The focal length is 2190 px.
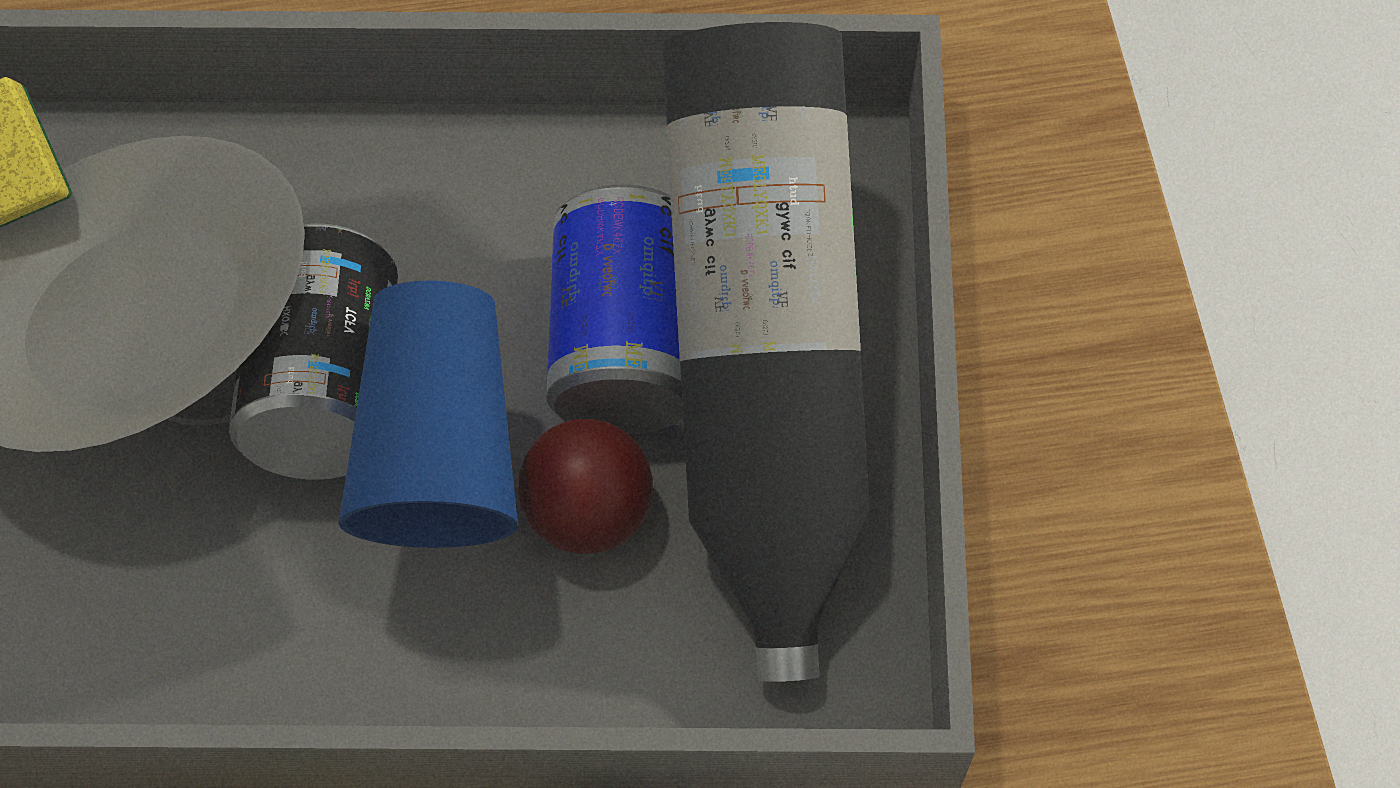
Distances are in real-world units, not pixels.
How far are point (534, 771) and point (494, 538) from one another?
112mm

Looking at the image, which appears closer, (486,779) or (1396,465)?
(486,779)

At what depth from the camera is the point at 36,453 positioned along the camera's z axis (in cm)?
112.7

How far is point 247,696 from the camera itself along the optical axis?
1071 mm

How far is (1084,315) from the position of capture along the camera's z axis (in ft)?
3.82

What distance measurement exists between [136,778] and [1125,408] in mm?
529

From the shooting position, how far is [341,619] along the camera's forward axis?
108.8 cm

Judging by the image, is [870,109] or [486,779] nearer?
[486,779]

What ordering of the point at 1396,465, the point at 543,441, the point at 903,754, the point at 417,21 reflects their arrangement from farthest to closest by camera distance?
the point at 1396,465 > the point at 417,21 > the point at 543,441 > the point at 903,754

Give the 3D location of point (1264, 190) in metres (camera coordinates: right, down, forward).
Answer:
(0.522, -0.188, 2.027)

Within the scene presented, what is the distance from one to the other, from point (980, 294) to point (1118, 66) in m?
0.17

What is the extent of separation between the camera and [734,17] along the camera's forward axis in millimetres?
1156

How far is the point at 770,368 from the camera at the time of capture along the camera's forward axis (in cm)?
102.3

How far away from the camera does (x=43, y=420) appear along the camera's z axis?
3.470 ft

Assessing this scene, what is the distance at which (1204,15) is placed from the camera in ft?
6.92

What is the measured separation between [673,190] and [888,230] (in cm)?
17.0

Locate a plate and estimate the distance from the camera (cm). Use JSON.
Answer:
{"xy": [140, 288], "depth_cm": 110.8}

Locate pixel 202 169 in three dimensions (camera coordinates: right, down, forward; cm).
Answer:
(-25.7, -11.6, 113.2)
